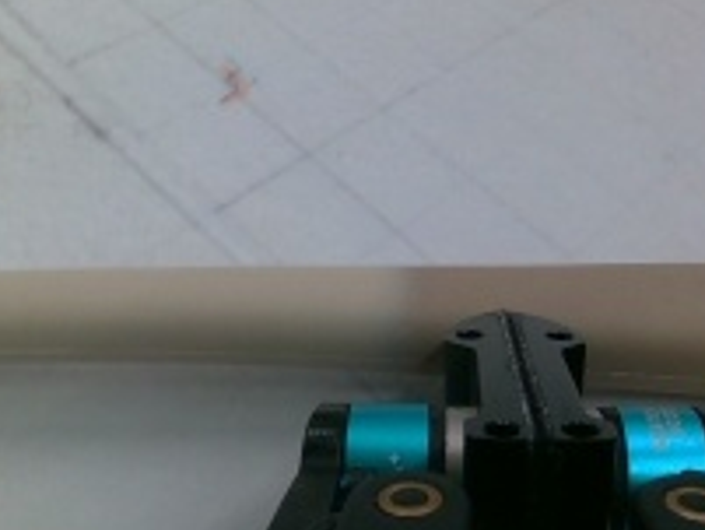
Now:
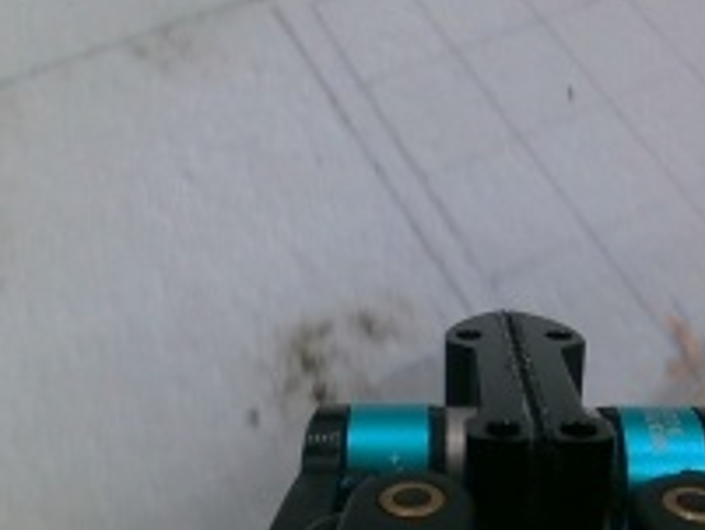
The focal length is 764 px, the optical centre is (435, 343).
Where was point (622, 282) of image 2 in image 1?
[183, 51]
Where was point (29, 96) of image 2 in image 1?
out of view
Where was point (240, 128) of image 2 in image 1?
out of view
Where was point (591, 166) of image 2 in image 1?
out of view
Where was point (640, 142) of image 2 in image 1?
out of view
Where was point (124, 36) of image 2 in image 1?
out of view
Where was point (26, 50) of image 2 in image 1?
out of view
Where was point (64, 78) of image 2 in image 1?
out of view
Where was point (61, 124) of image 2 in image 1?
out of view
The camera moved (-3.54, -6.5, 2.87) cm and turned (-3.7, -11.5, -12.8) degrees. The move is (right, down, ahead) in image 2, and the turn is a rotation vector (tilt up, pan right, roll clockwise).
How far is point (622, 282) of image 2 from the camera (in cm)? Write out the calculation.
In image 1: (183, 51)
Lens distortion: small
With the camera's turn undone = (183, 51) rotated by (3.7, 11.5, 12.8) degrees = (413, -27)
Disparity in y = -27 - 282 = -309 px
Pixels from centre = -27 - 343 = -370 px
Depth = (focal length × move down - pixels from centre × move ahead) / disparity = (764 × (-6.5) - (-370) × 2.87) / (-309) = (-4966 - (-1061.9)) / (-309) = -3904.1 / (-309) = 12.6 cm
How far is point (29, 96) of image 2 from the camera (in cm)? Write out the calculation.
In image 1: out of view, so can't triangulate
Depth by eye ≈ 13.7 cm
